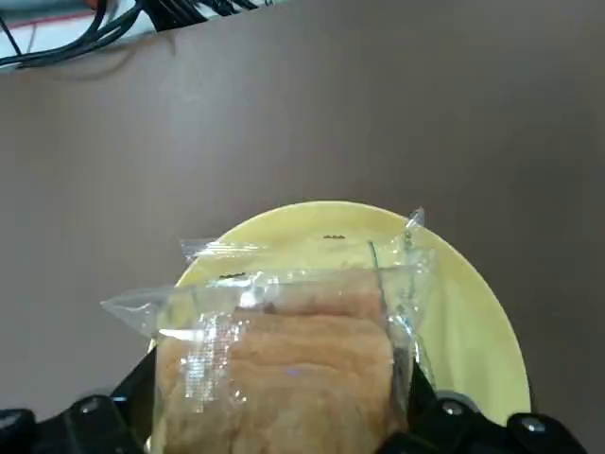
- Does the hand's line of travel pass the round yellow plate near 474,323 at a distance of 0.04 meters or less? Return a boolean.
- false
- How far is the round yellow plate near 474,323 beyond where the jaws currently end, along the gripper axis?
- About 0.028 meters.
